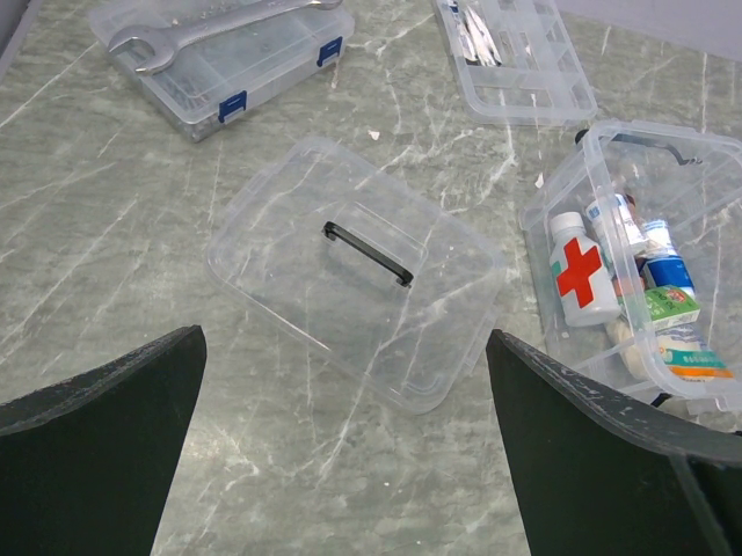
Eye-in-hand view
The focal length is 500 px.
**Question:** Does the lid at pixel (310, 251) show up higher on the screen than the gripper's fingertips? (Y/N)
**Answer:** Y

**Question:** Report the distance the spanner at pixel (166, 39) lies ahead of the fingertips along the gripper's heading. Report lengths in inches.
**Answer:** ~13.0 in

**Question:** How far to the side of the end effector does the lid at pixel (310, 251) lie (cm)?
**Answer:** left by 4.2 cm

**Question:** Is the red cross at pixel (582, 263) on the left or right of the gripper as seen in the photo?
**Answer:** right

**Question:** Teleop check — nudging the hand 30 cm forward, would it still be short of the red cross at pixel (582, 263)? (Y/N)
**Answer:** N

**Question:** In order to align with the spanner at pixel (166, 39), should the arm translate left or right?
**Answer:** left

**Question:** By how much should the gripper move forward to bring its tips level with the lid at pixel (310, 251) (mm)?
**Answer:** ~204 mm

